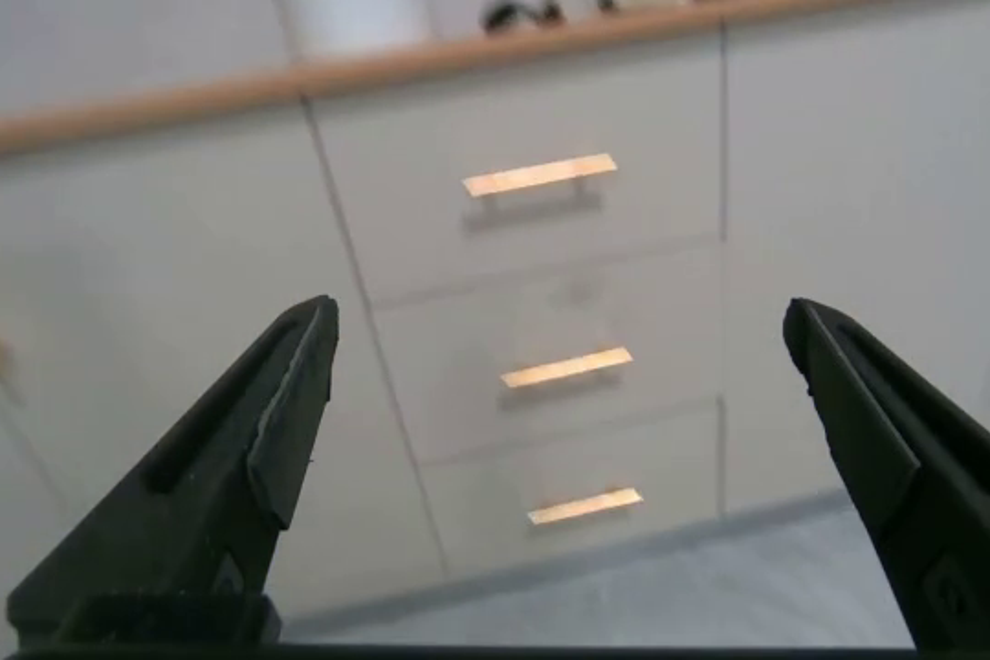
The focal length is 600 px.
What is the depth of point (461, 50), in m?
0.524
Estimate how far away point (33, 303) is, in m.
0.574
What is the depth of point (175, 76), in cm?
55.0
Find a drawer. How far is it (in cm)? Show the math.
Position in the image: (620, 101)
Endpoints: (341, 204), (720, 133)
Span in the image = √((720 - 341)² + (204 - 133)²) = 386 px
Physical span ≈ 38.7 cm
Distance from the camera = focal length · physical span / span in the image = 600 · 38.7 / 386 = 60.2 cm
